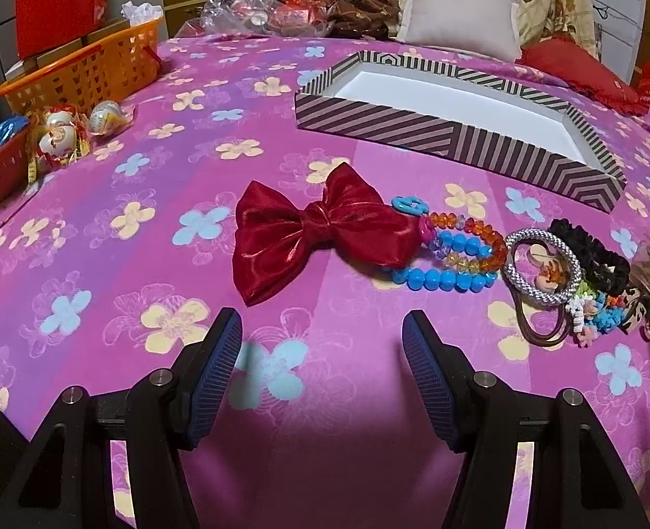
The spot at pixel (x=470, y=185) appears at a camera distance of 232 mm.
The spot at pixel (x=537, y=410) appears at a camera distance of 66 mm.
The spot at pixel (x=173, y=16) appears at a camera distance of 985 mm.
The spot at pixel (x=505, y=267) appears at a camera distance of 167 mm.
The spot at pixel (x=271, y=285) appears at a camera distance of 165 mm.
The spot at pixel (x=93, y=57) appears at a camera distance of 300 mm.
